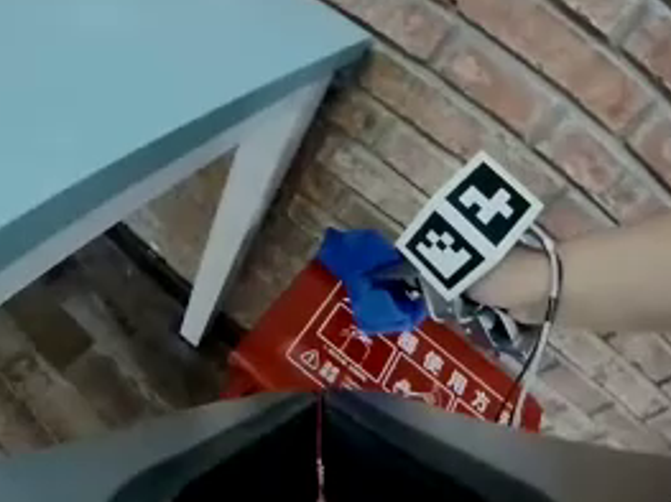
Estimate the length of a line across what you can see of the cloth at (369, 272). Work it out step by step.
Physical span ≈ 13.2 cm
Edge pixels: (343, 229), (406, 331)
Span in the image = sqrt((406 - 343)^2 + (331 - 229)^2) = 120 px
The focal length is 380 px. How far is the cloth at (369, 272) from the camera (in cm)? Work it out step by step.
Distance from the camera = focal length * physical span / span in the image = 380 * 13.2 / 120 = 41.8 cm
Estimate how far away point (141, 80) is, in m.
0.188
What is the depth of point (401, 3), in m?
0.340
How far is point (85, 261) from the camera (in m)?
0.843
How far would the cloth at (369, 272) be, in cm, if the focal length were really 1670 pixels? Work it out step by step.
Distance from the camera = focal length * physical span / span in the image = 1670 * 13.2 / 120 = 183.7 cm
